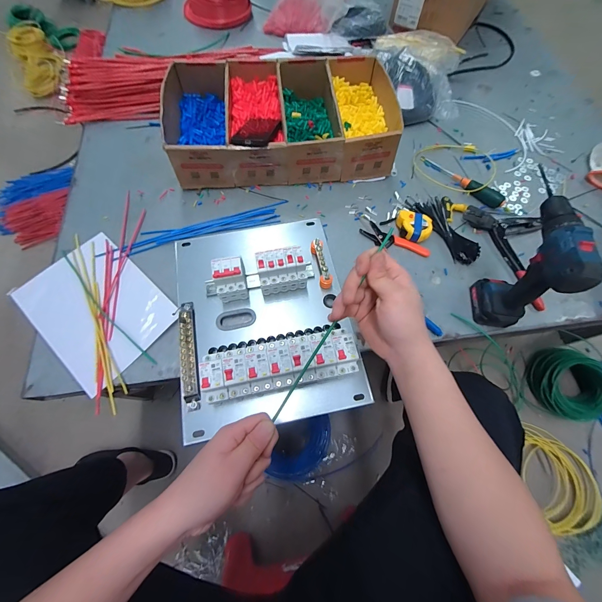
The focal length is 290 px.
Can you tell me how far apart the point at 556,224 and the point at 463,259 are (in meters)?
0.199

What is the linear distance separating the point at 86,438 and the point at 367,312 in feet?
3.228

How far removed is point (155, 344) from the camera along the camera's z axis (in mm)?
540

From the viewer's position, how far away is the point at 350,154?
647mm

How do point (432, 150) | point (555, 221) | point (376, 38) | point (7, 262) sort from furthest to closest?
point (7, 262)
point (376, 38)
point (432, 150)
point (555, 221)

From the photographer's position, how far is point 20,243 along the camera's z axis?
1102 mm

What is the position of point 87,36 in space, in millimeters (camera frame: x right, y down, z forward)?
(-1285, -1592, 1721)

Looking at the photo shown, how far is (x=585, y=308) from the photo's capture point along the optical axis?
24.12 inches

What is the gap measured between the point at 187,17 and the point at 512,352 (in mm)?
1712

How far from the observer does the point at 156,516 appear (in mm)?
270

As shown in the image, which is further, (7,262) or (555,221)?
(7,262)

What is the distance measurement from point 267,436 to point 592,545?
117.9 centimetres

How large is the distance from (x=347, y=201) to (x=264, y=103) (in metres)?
0.354

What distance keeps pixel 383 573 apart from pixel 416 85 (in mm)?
1103

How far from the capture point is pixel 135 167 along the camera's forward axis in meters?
0.728

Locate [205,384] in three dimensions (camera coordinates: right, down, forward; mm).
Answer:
(-145, 128, 436)

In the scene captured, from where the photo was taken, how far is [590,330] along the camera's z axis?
3.153 feet

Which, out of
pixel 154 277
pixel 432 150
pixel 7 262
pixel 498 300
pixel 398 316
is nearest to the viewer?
pixel 398 316

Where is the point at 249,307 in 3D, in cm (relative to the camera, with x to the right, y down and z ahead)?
(-10.4, 1.4, 57.2)

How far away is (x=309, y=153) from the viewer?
639 millimetres

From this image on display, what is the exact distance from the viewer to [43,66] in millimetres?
1554

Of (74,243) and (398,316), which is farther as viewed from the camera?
(74,243)

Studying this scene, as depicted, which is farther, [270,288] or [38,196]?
[38,196]
